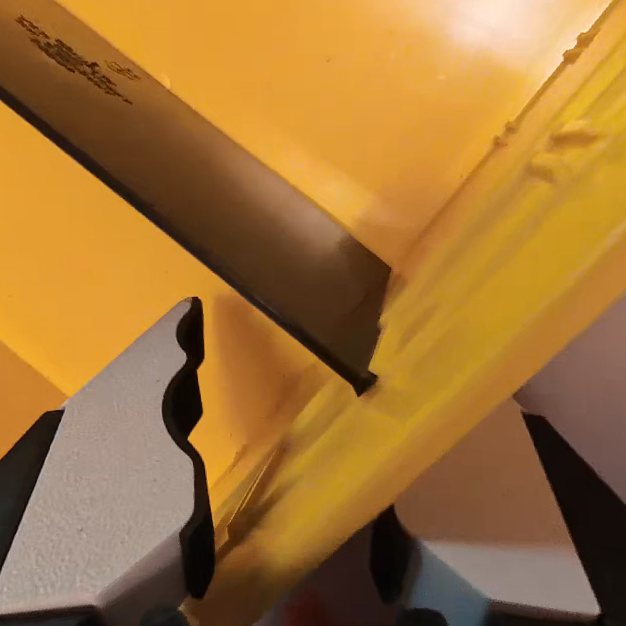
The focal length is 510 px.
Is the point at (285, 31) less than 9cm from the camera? no
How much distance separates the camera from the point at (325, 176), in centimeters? approximately 15.7cm
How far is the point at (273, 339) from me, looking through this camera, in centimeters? approximately 17.4cm
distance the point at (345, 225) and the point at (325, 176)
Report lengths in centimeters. approximately 1.6cm
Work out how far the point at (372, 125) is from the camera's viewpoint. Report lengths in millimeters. approximately 150mm
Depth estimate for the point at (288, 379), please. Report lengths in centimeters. approximately 17.7cm
